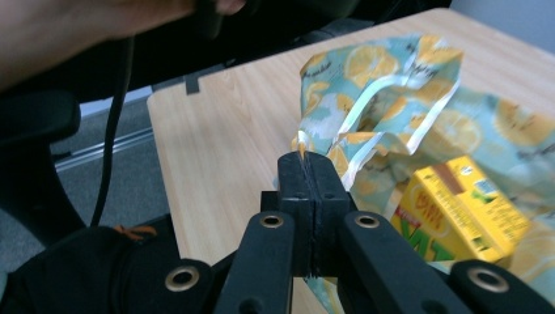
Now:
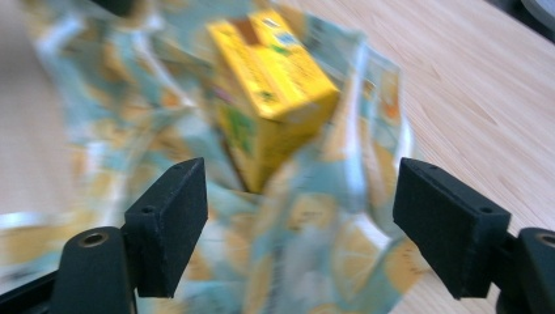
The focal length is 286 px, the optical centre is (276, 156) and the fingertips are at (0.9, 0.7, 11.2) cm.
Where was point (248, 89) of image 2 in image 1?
[463, 235]
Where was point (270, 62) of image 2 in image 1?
[474, 207]
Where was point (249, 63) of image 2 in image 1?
[456, 208]
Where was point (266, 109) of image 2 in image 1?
[483, 257]
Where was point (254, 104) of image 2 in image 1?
[472, 250]
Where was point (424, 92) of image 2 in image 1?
out of view
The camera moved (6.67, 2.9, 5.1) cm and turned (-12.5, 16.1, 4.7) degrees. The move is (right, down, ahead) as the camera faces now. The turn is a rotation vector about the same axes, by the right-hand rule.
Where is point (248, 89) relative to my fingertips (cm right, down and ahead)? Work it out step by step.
In image 1: (463, 235)
Lens distortion: small
Corrected for the turn = (463, 235) rotated by (12.5, -16.1, -4.7) degrees = (363, 155)
Shift in x = 363 - 248 = 115 px
Pixels from centre = 363 - 276 = 87 px
Depth = (focal length × move right - pixels from centre × move ahead) / shift = (286 × 6.67 - 87 × 5.1) / 115 = (1907.62 - 443.7) / 115 = 1463.92 / 115 = 12.7 cm
Right of the camera = (x - centre x) × depth / focal length = (248 - 276) × 12.7 / 286 = -1.2 cm
Down from the camera = (y - centre y) × depth / focal length = (89 - 156) × 12.7 / 286 = -3.0 cm
Offset = (right, down, depth) - fingertips = (-1.2, -3.0, 12.7) - (0.9, 0.7, 11.2) = (-2.1, -3.7, 1.5) cm
Would the fingertips close on that exact spot? no
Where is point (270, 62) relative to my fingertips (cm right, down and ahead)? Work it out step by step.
In image 1: (474, 207)
Lens distortion: small
Corrected for the turn = (474, 207) rotated by (12.5, -16.1, -4.7) degrees = (372, 130)
Shift in x = 372 - 270 = 102 px
Pixels from centre = 372 - 276 = 96 px
Depth = (focal length × move right - pixels from centre × move ahead) / shift = (286 × 6.67 - 96 × 5.1) / 102 = (1907.62 - 489.6) / 102 = 1418.02 / 102 = 13.9 cm
Right of the camera = (x - centre x) × depth / focal length = (270 - 276) × 13.9 / 286 = -0.3 cm
Down from the camera = (y - centre y) × depth / focal length = (62 - 156) × 13.9 / 286 = -4.6 cm
Offset = (right, down, depth) - fingertips = (-0.3, -4.6, 13.9) - (0.9, 0.7, 11.2) = (-1.2, -5.3, 2.7) cm
Would the fingertips close on that exact spot? no
